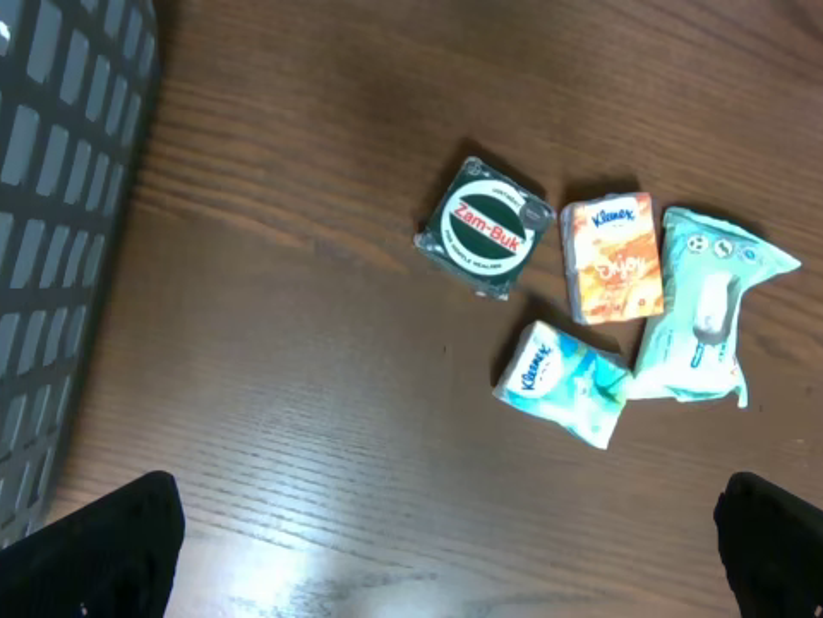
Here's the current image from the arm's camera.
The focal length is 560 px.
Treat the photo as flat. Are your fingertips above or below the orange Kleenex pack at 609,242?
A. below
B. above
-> A
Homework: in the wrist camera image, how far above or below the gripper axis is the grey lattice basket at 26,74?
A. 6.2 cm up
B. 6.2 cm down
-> A
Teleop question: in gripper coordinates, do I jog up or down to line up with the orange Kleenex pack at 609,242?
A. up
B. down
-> B
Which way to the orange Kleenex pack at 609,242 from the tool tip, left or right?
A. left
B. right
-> B
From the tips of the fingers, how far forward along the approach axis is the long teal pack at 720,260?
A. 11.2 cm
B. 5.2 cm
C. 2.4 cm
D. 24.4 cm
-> D
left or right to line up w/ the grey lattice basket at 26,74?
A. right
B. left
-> B
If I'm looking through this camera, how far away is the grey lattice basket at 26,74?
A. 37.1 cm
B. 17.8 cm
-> B
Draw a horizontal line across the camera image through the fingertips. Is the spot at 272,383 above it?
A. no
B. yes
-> B
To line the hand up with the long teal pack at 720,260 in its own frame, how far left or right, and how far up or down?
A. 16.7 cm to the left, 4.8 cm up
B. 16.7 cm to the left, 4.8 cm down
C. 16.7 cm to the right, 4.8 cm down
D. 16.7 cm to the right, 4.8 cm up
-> C
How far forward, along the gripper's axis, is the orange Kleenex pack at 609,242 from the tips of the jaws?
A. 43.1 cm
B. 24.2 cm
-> B
